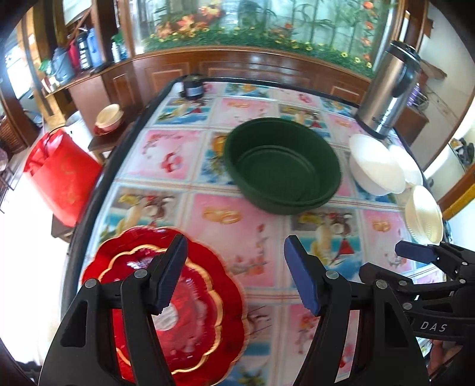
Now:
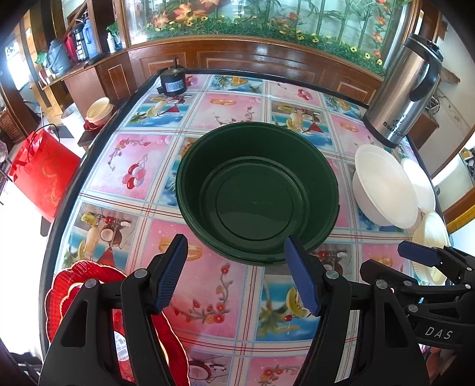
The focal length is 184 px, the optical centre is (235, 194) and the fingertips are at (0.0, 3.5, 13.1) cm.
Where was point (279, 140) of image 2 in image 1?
[292, 132]
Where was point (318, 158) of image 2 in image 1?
[324, 145]
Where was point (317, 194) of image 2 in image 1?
[324, 170]
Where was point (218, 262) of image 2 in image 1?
[255, 222]
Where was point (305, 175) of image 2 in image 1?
[313, 157]
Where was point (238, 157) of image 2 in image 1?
[260, 146]
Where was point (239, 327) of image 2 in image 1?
[277, 276]
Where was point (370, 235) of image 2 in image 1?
[368, 203]
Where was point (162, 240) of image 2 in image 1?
[205, 209]
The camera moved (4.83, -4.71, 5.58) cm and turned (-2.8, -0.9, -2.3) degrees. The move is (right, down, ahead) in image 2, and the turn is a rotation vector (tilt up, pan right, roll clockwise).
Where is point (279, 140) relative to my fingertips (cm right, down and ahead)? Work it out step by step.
Match in image 1: (292, 132)
Lens distortion: too large to triangulate
Depth by eye ~ 22.6 cm
Right of the camera ~ 5.7 cm
Down from the camera ~ -7.0 cm
Offset = (right, down, depth) - fingertips = (5.7, -7.0, 22.6) - (0.0, 3.5, 13.1) = (5.7, -10.5, 9.5) cm
Between the fingers? no
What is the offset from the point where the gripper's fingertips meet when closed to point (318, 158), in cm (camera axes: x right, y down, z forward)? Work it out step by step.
Match in image 1: (324, 145)
Lens distortion: too large to triangulate
Depth by eye ~ 19.9 cm
Right of the camera ~ 9.9 cm
Down from the camera ~ -4.3 cm
Offset = (right, down, depth) - fingertips = (9.9, -4.3, 19.9) - (0.0, 3.5, 13.1) = (9.9, -7.8, 6.8) cm
Between the fingers? no
